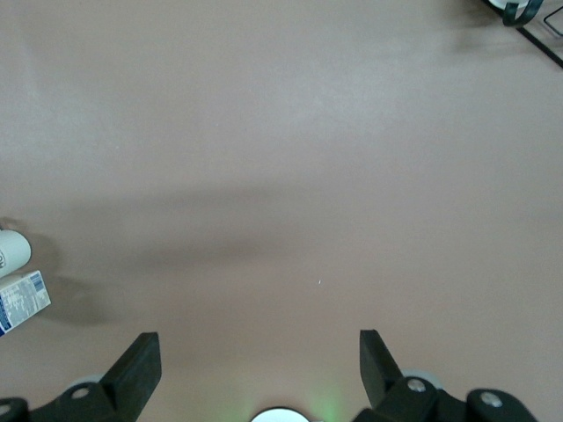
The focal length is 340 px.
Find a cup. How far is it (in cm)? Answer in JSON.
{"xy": [11, 251], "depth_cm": 59.8}
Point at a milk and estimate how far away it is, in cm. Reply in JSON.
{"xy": [22, 303], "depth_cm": 60.9}
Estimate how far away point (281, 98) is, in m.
0.58
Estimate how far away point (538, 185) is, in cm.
60.1
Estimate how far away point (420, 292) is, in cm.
65.3
